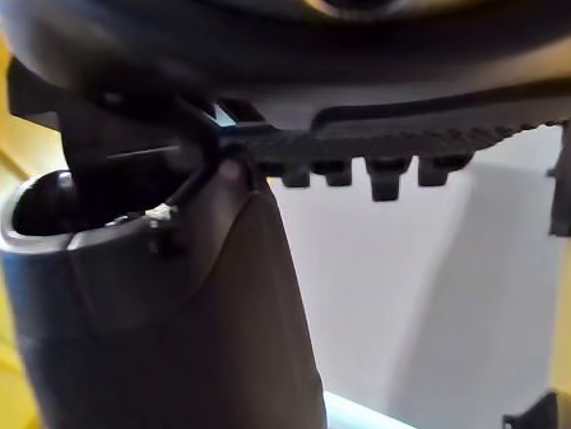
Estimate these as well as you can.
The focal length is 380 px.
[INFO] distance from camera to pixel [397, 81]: 5.9 cm
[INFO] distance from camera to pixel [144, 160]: 7.3 cm
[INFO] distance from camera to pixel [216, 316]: 6.1 cm
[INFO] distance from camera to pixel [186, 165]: 7.2 cm
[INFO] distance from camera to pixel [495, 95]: 5.9 cm
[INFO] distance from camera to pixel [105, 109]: 7.0 cm
